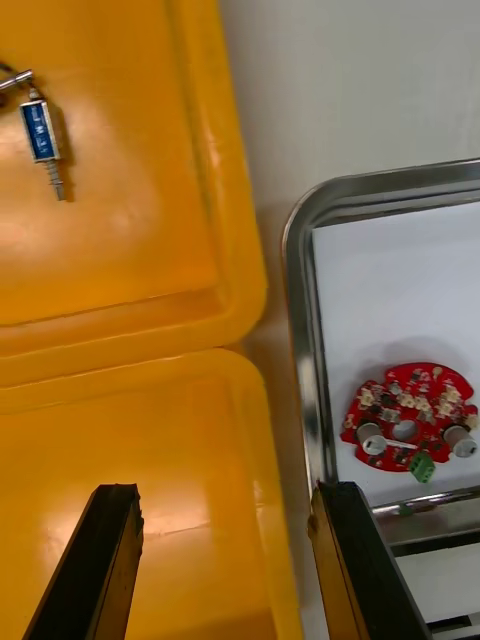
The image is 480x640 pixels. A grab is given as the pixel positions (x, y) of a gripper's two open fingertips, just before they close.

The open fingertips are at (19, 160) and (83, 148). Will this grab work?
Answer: Yes

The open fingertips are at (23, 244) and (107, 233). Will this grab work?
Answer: No

